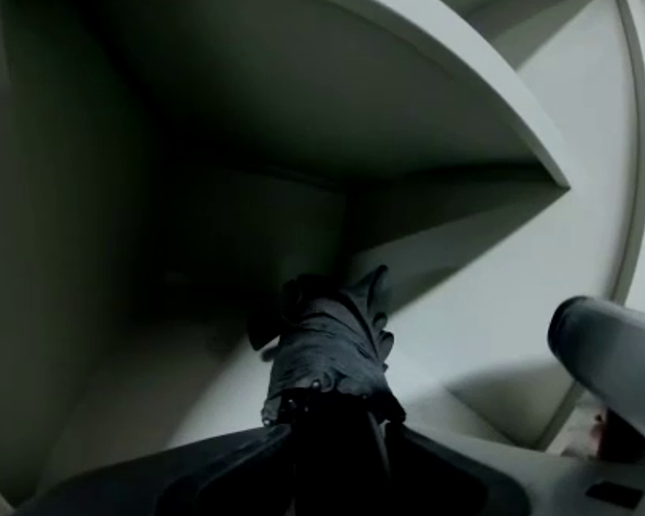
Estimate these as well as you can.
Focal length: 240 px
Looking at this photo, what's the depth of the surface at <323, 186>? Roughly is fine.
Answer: about 39 cm
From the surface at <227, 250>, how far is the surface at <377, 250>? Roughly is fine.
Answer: about 22 cm
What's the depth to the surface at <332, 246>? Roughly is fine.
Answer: about 42 cm
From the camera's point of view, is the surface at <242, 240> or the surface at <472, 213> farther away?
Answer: the surface at <242, 240>
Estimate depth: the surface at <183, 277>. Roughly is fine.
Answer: about 33 cm
